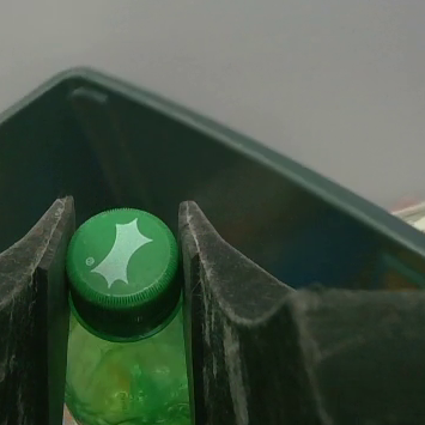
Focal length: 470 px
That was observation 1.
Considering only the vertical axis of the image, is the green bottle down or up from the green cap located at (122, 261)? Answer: Down.
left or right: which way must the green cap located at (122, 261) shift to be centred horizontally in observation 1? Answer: Right.
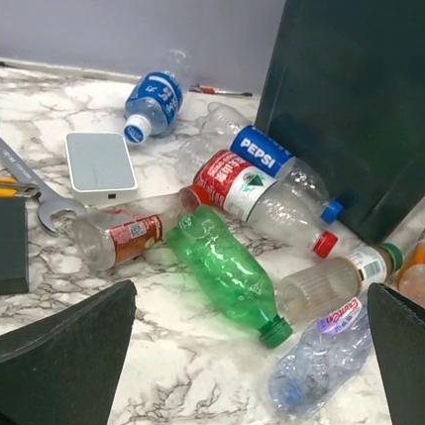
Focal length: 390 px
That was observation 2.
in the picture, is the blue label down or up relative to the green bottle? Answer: Up.
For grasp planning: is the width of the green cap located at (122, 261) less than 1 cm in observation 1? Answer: No.
